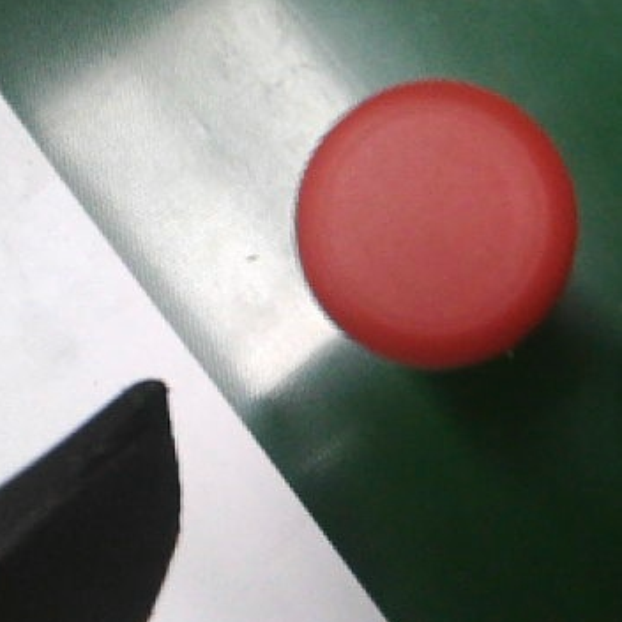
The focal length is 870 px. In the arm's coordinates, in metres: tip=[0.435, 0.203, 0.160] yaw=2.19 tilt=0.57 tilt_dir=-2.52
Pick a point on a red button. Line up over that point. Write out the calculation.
Red button: at (437, 221)
Going straight down, the gripper lands at: (460, 423)
Gap right in the picture ≈ -0.002 m
Gap up in the picture ≈ 0.025 m
Picture right, in the arm's axes = (cos(yaw), sin(yaw)) = (cos(2.19), sin(2.19)) = (-0.580, 0.814)
Picture up, in the arm's axes = (-sin(yaw), cos(yaw)) = (-0.814, -0.580)
Move = gap right * picture right + gap up * picture up = -0.002 * (-0.580, 0.814) + 0.025 * (-0.814, -0.580) = (-0.019, -0.016) m
New position = tip + move = (0.435, 0.203) + (-0.019, -0.016) = (0.416, 0.187) m
Length of the move = sqrt((-0.019)^2 + (-0.016)^2) = 0.025 m
Lined up before moving (within 0.02 m)? 0.025 >= 0.02, so no
